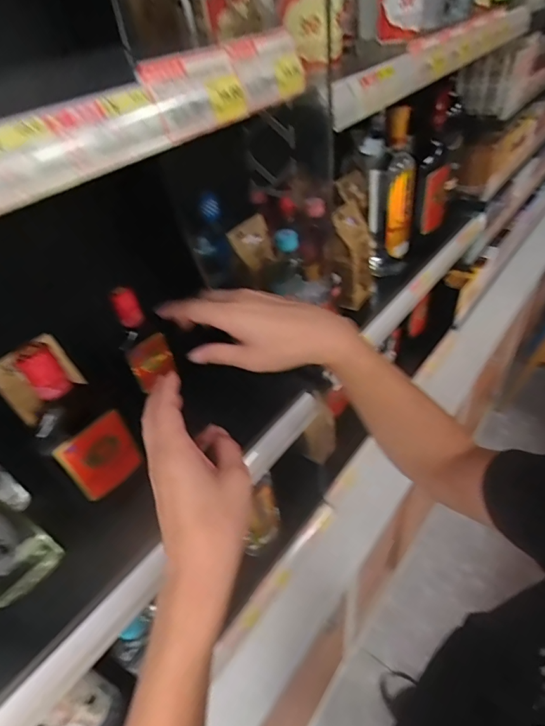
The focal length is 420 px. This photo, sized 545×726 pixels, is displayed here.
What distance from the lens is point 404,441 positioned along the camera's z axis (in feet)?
1.34

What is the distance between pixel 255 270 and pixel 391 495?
1.544ft

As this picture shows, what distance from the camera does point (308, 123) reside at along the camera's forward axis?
0.34 m

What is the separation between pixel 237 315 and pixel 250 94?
158 millimetres

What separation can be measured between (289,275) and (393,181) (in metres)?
0.25

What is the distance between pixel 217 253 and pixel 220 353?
0.946 feet

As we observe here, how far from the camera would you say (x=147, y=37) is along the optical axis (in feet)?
1.43

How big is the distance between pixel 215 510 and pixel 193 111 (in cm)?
25.1

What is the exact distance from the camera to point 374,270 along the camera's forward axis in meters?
0.71

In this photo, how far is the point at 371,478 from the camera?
75.8 cm

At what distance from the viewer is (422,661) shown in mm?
1170

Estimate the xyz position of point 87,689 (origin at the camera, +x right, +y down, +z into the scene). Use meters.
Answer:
(-0.211, 0.373, 0.477)

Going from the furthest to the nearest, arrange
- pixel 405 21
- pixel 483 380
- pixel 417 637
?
pixel 483 380 → pixel 417 637 → pixel 405 21

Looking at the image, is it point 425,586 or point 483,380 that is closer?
point 425,586

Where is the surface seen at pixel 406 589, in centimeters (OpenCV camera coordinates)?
(41.3, 69.7, 128.8)

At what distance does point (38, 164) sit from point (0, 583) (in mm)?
362

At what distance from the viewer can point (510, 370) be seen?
1.67 m

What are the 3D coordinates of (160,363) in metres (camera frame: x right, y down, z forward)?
(-0.143, 0.001, 0.534)

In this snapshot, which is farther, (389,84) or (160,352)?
(160,352)

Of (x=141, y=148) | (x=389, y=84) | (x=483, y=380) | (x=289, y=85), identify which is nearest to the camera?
(x=141, y=148)

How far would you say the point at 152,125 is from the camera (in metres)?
0.23

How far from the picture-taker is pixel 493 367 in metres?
1.68
